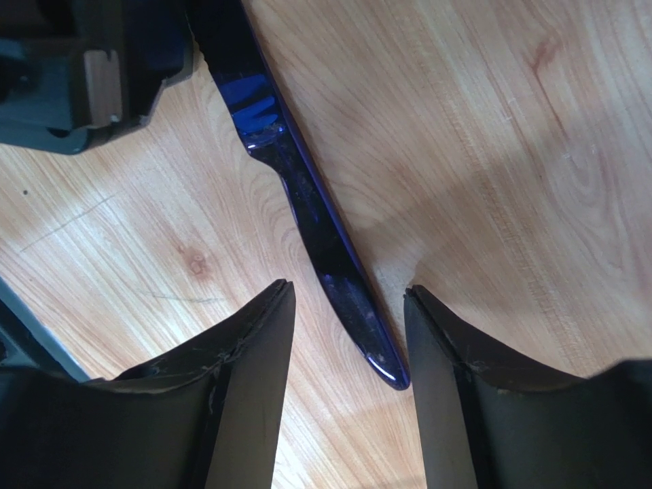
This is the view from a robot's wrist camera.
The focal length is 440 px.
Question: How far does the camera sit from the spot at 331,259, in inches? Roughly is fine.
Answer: Seen from the camera, the spot at 331,259 lies at a depth of 6 in.

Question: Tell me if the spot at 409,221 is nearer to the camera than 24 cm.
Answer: Yes

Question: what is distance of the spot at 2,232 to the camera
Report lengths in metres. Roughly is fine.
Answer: From where the picture was taken, the spot at 2,232 is about 0.21 m away.

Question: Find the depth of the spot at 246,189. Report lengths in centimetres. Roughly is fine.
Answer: The spot at 246,189 has a depth from the camera of 16 cm.

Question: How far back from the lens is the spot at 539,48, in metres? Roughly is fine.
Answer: The camera is separated from the spot at 539,48 by 0.11 m.

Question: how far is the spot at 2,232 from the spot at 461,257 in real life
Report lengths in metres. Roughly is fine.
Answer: The distance from the spot at 461,257 to the spot at 2,232 is 0.21 m.

